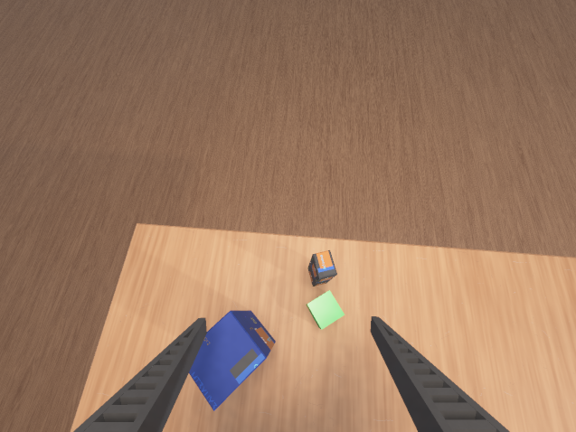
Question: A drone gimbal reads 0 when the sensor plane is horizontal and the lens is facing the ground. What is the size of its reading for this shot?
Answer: ~21°

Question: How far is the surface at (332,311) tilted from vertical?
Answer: ~90°

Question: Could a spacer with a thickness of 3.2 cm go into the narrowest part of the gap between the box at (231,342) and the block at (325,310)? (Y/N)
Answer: Y

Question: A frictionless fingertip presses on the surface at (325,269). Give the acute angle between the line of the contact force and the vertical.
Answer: ~0°

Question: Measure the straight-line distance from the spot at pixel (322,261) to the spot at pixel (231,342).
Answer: ~10.0 cm

